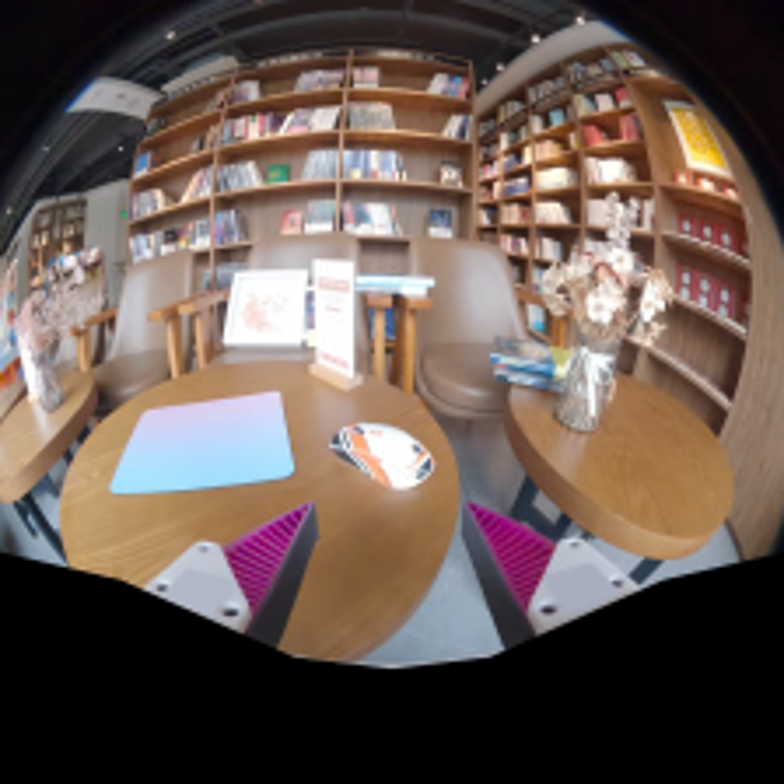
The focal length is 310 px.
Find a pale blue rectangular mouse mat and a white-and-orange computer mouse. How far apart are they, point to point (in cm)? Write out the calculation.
Pale blue rectangular mouse mat: at (204, 442), depth: about 35.1 cm
White-and-orange computer mouse: at (383, 456), depth: about 32.5 cm
Offset across the image: about 24.2 cm
Depth offset = 35.1 - 32.5 = 2.6 cm
Total distance = sqrt(offset across the image^2 + depth offset^2) = sqrt(24.2^2 + 2.6^2) = 24.3 cm
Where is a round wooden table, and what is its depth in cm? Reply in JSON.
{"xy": [211, 526], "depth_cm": 24.2}
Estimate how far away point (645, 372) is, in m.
1.326
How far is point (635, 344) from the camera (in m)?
1.595
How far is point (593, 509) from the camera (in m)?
0.290
